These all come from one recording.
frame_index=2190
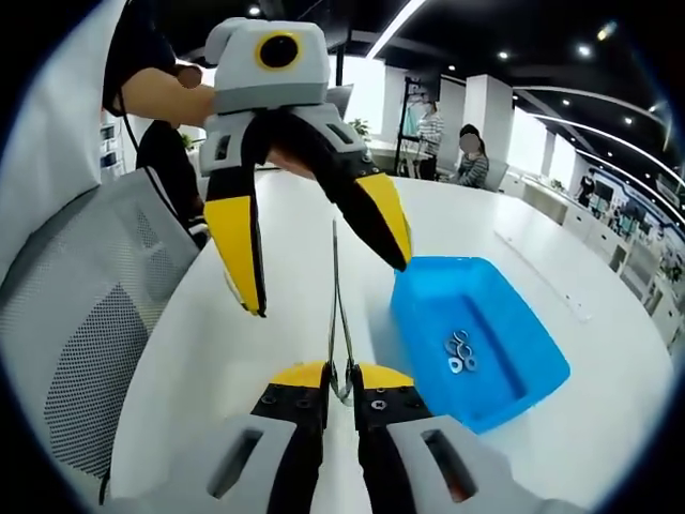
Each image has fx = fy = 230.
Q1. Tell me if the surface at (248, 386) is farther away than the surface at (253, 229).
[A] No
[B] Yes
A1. [B] Yes

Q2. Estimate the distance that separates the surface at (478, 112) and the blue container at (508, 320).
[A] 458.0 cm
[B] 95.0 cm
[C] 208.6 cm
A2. [A] 458.0 cm

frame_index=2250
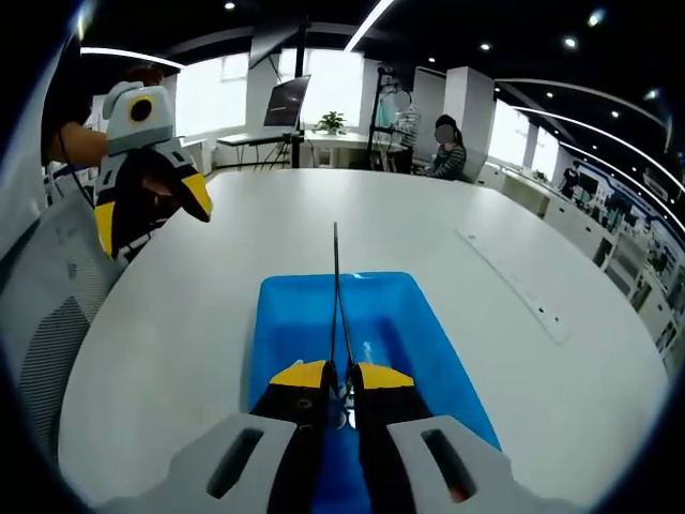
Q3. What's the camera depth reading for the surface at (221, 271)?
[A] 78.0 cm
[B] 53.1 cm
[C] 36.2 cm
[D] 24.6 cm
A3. [D] 24.6 cm

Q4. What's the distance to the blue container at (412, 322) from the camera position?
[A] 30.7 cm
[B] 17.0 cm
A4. [B] 17.0 cm

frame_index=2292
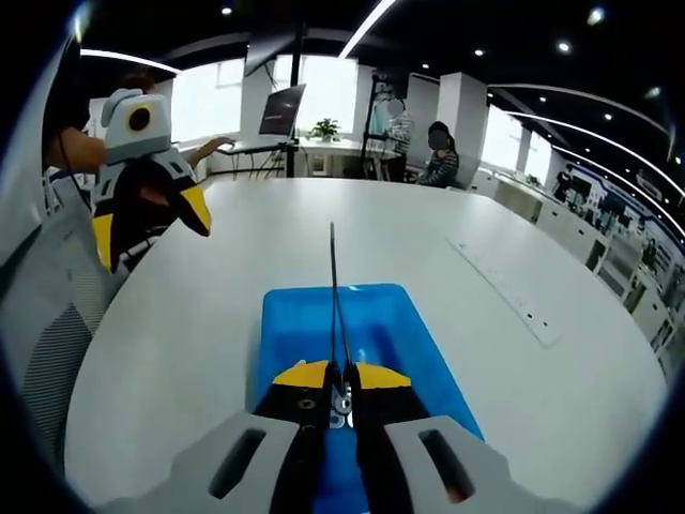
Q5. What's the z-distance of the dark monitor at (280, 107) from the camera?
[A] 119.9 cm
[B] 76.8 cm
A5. [B] 76.8 cm

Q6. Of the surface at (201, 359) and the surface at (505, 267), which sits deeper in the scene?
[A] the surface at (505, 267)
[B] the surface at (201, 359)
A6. [A] the surface at (505, 267)

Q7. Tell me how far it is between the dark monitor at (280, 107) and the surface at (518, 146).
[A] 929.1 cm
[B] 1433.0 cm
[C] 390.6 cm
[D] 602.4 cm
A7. [D] 602.4 cm

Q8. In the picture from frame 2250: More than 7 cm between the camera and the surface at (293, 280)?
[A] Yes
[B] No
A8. [A] Yes

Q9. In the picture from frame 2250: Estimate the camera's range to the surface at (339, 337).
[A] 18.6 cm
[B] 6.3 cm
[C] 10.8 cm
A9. [A] 18.6 cm

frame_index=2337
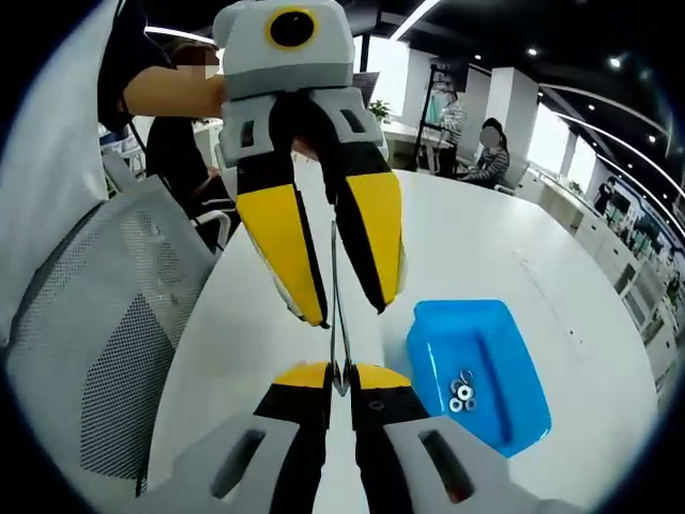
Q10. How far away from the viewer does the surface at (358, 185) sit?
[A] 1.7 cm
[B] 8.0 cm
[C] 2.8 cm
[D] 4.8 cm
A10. [B] 8.0 cm

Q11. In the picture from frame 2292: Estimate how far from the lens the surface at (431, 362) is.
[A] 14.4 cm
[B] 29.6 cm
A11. [A] 14.4 cm

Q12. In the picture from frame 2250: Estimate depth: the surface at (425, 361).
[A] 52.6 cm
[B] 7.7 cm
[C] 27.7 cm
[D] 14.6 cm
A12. [D] 14.6 cm

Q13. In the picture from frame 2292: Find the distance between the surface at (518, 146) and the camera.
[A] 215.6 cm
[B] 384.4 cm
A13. [B] 384.4 cm

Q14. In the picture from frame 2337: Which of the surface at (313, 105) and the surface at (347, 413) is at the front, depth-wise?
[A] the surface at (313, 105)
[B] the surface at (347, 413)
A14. [A] the surface at (313, 105)

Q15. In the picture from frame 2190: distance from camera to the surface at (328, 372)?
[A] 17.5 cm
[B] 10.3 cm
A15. [B] 10.3 cm

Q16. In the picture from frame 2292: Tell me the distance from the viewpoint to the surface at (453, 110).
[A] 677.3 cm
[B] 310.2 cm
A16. [B] 310.2 cm

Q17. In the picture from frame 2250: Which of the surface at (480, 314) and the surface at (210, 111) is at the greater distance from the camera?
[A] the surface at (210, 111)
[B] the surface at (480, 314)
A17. [A] the surface at (210, 111)

